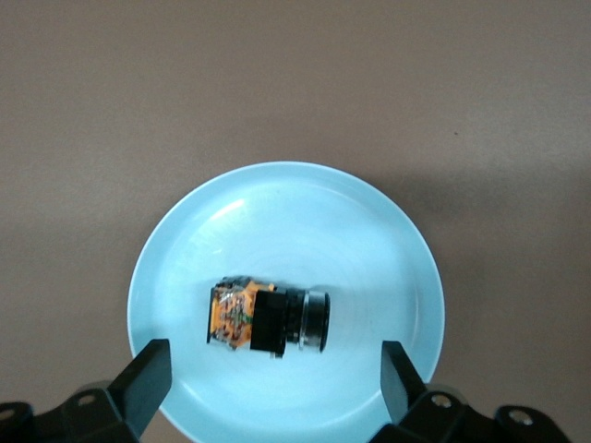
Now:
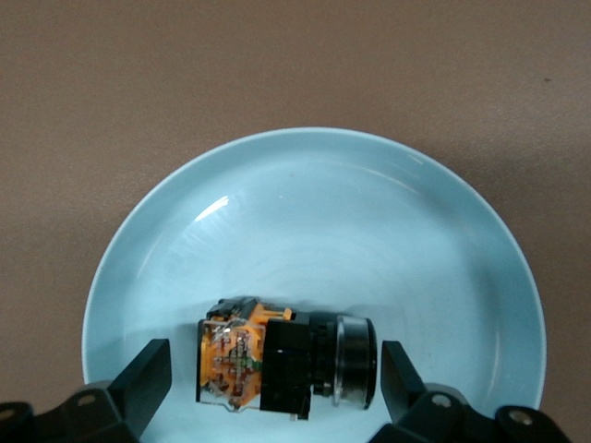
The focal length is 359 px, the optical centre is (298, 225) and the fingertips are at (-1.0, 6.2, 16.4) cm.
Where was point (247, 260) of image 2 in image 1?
[245, 250]
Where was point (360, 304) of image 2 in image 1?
[323, 283]
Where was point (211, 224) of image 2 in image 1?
[219, 224]
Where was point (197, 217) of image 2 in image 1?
[210, 218]
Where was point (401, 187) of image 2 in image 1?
[353, 203]
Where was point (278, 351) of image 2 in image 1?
[264, 311]
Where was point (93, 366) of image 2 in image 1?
[134, 322]
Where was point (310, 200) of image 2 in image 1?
[290, 210]
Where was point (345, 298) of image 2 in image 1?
[312, 279]
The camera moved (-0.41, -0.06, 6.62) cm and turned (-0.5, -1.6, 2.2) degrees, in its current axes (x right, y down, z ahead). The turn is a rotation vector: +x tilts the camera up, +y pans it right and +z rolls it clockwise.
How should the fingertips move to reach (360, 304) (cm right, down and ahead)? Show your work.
Match in image 1: (323, 283)
Lens distortion: small
With the camera's turn undone = (323, 283) rotated by (0.5, 1.6, -2.2) degrees = (335, 279)
Shift in x = 335 - 360 = -25 px
Pixels from centre = 335 - 298 = 37 px
Depth = (focal length * move right - pixels from centre * move ahead) / shift = (359 * (-0.41) - 37 * 6.62) / (-25) = (-147.19 - 244.94) / (-25) = -392.13 / (-25) = 15.7 cm
Right of the camera = (x - centre x) * depth / focal length = (360 - 298) * 15.7 / 359 = 2.7 cm
Down from the camera = (y - centre y) * depth / focal length = (304 - 225) * 15.7 / 359 = 3.5 cm
From the fingertips = (right, down, depth) - fingertips = (2.7, 3.5, 15.7) - (-1.0, 6.2, 16.4) = (3.7, -2.7, -0.7) cm
Between the fingers? no
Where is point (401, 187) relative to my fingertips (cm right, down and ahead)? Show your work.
Match in image 1: (353, 203)
Lens distortion: small
With the camera's turn undone = (353, 203) rotated by (0.5, 1.6, -2.2) degrees = (362, 197)
Shift in x = 362 - 401 = -39 px
Pixels from centre = 362 - 298 = 64 px
Depth = (focal length * move right - pixels from centre * move ahead) / shift = (359 * (-0.41) - 64 * 6.62) / (-39) = (-147.19 - 423.68) / (-39) = -570.87 / (-39) = 14.6 cm
Right of the camera = (x - centre x) * depth / focal length = (401 - 298) * 14.6 / 359 = 4.2 cm
Down from the camera = (y - centre y) * depth / focal length = (187 - 225) * 14.6 / 359 = -1.5 cm
From the fingertips = (right, down, depth) - fingertips = (4.2, -1.5, 14.6) - (-1.0, 6.2, 16.4) = (5.2, -7.7, -1.8) cm
Between the fingers? no
